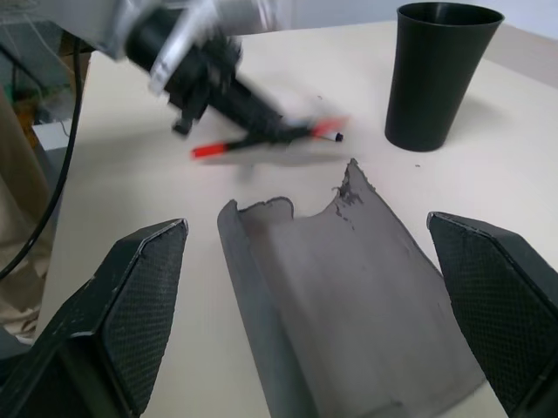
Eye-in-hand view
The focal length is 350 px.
**How far back from the lens is pixel (151, 258)? Roughly is fine.**
approximately 0.07 m

**pixel (222, 257) further than 0.5 m from cam**
no

**I'd like to know the distance between pixel (240, 324) and pixel (151, 258). Roughly is fine.**
approximately 0.13 m

**How long would a straight line from pixel (191, 17) to pixel (361, 219) be? Roughly is fine.**
approximately 0.17 m

